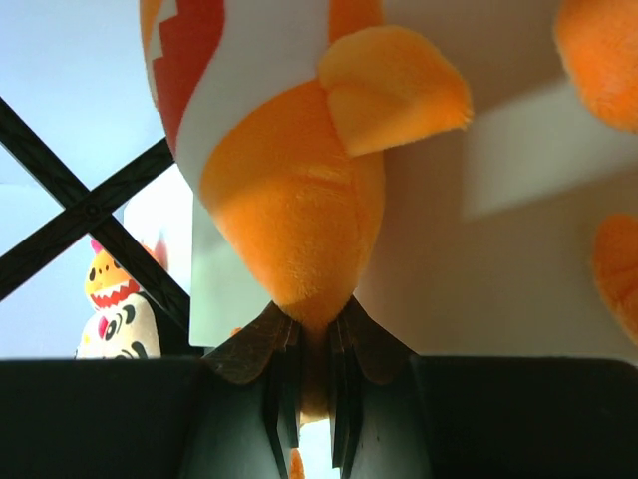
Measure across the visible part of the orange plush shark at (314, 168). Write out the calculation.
Physical span ≈ 7.9 cm
Endpoints: (212, 218), (469, 93)
Span in the image = √((469 − 212)² + (218 − 93)²) = 286 px
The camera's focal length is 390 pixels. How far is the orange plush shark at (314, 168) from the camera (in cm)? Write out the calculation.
Depth = focal length × physical span / span in the image = 390 × 7.9 / 286 = 10.8 cm
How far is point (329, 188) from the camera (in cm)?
10.9
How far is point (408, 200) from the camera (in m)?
0.157
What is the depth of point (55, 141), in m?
0.685
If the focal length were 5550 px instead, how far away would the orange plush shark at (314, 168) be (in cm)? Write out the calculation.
Depth = focal length × physical span / span in the image = 5550 × 7.9 / 286 = 153.3 cm
